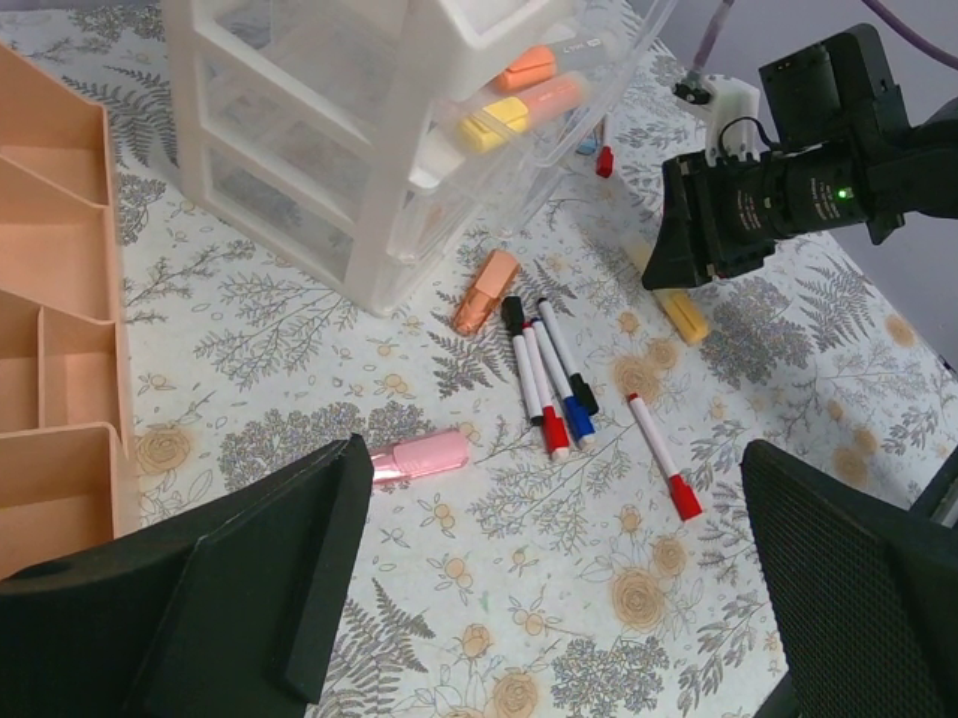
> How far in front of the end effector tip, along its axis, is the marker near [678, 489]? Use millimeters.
approximately 158 millimeters
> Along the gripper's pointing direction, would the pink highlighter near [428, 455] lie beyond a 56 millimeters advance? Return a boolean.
true
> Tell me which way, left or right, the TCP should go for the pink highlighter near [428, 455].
left
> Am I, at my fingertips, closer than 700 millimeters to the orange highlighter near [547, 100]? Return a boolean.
true
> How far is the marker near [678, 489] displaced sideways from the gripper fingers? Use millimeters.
right: 90 millimeters
